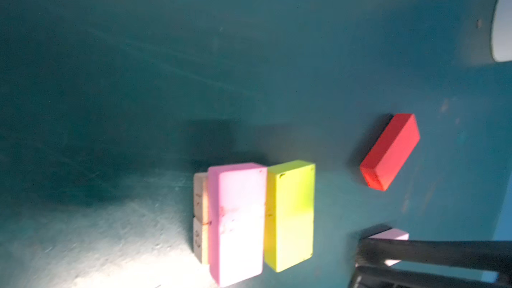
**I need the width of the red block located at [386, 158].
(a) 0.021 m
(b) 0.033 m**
(b)

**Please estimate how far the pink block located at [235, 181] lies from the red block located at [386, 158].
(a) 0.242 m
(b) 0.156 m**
(b)

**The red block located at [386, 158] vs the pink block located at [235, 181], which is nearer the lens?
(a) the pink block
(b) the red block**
(a)

